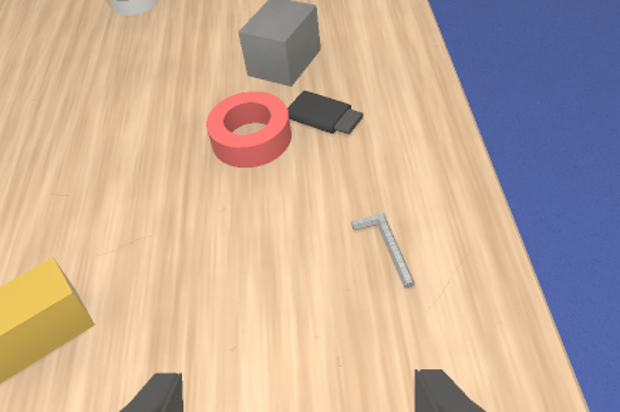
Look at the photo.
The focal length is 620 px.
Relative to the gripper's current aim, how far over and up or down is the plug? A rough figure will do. 2 centimeters right, 7 centimeters up
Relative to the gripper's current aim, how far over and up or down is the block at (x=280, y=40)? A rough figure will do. 1 centimeter left, 12 centimeters up
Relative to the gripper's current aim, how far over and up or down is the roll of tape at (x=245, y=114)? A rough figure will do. 3 centimeters left, 7 centimeters up
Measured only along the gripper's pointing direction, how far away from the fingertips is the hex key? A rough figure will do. 20 centimeters
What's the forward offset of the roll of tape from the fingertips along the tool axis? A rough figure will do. 29 centimeters
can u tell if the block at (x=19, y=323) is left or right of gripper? Left
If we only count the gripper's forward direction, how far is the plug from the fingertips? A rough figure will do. 29 centimeters
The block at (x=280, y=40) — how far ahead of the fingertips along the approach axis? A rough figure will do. 30 centimeters
